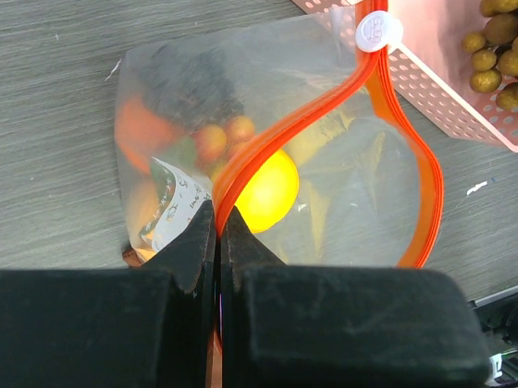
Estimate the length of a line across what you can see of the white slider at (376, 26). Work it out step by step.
Physical size ~ 1.4 cm
Endpoints: (373, 12), (382, 47)
Apparent size = sqrt((382 - 373)**2 + (47 - 12)**2) = 36 px
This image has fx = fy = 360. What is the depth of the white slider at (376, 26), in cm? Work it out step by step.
Distance = focal length * physical size / apparent size = 360 * 1.4 / 36 = 14.0 cm
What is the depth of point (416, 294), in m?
0.033
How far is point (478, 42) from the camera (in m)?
0.371
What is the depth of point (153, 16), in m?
0.339
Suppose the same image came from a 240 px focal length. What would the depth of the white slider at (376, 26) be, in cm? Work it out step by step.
Distance = focal length * physical size / apparent size = 240 * 1.4 / 36 = 9.3 cm
